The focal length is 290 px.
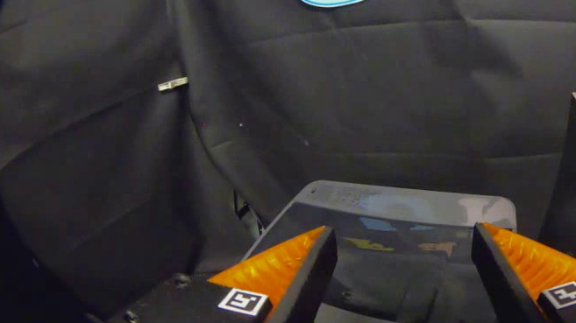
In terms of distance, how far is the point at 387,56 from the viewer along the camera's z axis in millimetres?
600

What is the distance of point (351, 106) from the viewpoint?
2.383ft

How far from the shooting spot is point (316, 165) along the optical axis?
907 mm

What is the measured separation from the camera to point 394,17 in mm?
538

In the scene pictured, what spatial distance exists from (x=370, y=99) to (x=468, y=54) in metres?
0.277

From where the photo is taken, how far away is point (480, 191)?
2.169 feet

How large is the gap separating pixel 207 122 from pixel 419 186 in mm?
760

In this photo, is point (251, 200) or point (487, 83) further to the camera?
point (251, 200)

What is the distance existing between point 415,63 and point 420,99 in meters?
0.103

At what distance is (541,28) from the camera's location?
362 mm

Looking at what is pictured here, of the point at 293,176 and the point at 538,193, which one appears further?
the point at 293,176

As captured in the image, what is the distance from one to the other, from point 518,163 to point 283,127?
2.261ft

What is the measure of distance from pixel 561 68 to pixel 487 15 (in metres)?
0.230

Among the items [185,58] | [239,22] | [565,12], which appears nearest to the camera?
[565,12]

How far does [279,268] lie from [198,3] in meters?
1.001

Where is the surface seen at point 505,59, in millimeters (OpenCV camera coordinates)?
(458, -249, 450)

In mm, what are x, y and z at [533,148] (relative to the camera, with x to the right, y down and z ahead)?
(588, -14, 515)

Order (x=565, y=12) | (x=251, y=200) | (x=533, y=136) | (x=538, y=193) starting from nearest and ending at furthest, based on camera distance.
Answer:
(x=565, y=12) → (x=533, y=136) → (x=538, y=193) → (x=251, y=200)

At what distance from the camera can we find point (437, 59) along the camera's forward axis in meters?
0.539

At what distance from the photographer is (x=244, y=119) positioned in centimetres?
96.7

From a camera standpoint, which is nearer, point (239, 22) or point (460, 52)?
point (460, 52)

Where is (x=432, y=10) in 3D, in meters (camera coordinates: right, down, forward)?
(0.291, -0.378, 0.482)

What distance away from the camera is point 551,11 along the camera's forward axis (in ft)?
1.071
